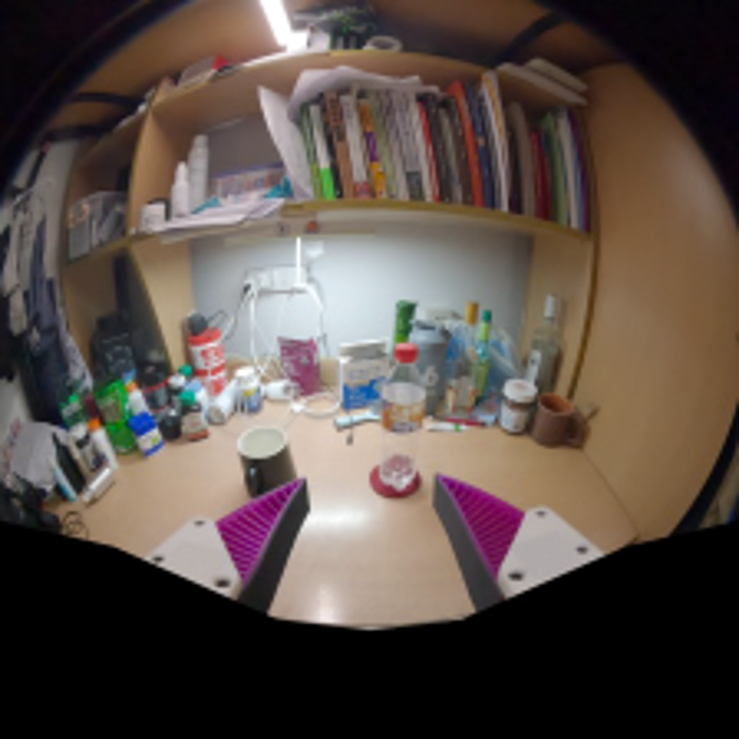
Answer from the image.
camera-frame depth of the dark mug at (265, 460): 417 millimetres
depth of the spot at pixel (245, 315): 873 millimetres
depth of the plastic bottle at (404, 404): 400 millimetres
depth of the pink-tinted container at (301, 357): 725 millimetres
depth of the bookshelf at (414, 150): 427 millimetres
